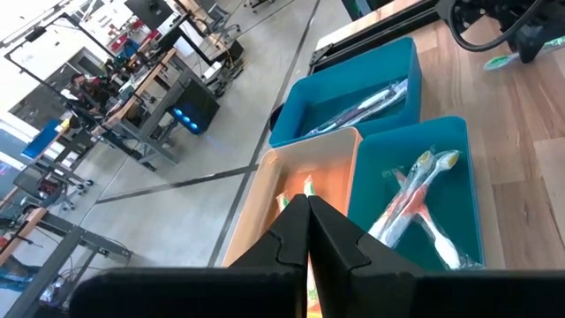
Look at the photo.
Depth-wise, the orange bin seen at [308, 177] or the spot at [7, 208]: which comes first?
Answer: the orange bin seen at [308, 177]
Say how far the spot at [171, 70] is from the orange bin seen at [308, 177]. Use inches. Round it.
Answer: 152 inches
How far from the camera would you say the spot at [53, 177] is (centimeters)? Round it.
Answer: 505 centimeters
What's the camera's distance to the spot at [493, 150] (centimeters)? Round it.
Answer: 33 centimeters
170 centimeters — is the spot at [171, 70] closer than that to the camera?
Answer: nope
